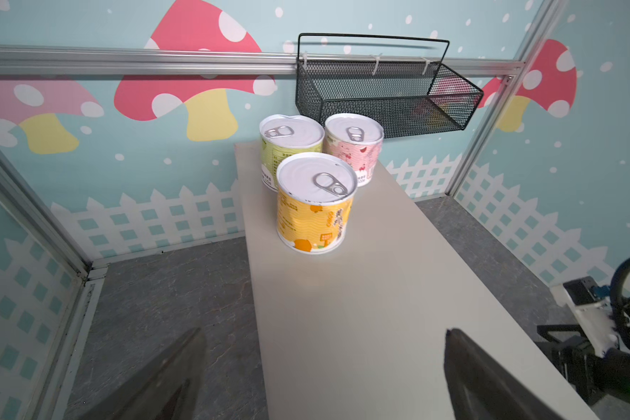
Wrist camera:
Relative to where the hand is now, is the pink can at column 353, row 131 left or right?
The pink can at column 353, row 131? right.

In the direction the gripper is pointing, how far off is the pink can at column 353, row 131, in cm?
About 24.1 centimetres along the axis.

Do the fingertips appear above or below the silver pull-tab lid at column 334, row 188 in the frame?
The fingertips appear below the silver pull-tab lid at column 334, row 188 in the frame.

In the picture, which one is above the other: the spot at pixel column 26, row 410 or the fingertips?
In the picture, the fingertips are above the spot at pixel column 26, row 410.

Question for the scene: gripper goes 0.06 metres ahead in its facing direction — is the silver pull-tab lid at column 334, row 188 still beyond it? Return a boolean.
true

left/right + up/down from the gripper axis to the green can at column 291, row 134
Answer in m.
In the end effector's frame, pointing the fingers straight at the green can at column 291, row 134 calls for a shift of 0.033 metres to the left and 0.034 metres up.

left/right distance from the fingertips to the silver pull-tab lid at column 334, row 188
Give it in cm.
1.2 centimetres to the right to line up with the silver pull-tab lid at column 334, row 188.

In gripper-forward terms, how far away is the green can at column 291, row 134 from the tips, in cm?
Estimated 21.5 centimetres.

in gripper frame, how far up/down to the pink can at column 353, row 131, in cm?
For the arm to point straight at the pink can at column 353, row 131, its up/down shift in gripper coordinates is 3.2 centimetres up.

